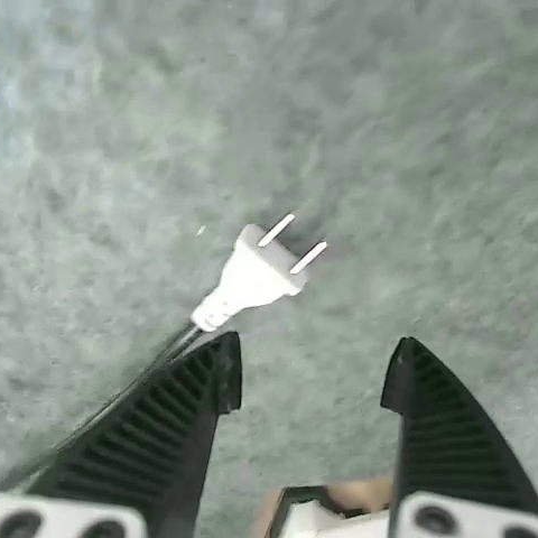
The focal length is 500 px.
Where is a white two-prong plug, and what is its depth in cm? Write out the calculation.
Location: (262, 269)
Endpoints: (227, 260), (286, 295)
Span in the image = √((286 - 227)² + (295 - 260)²) = 69 px
Physical span ≈ 2.1 cm
Depth = focal length · physical span / span in the image = 500 · 2.1 / 69 = 15.2 cm
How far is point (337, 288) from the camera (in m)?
0.166
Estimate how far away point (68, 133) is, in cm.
14.3
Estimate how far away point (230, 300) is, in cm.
15.9
